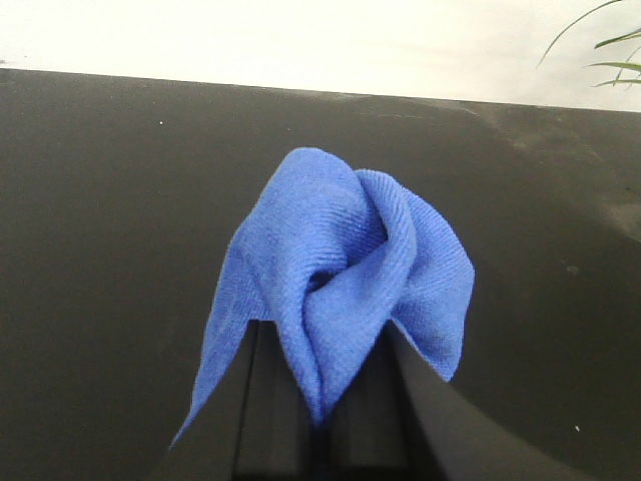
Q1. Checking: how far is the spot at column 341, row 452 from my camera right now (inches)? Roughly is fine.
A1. 3 inches

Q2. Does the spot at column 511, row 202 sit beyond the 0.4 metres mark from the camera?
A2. yes

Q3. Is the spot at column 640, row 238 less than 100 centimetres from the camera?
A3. yes

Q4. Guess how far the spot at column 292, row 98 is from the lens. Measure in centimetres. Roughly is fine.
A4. 72 centimetres

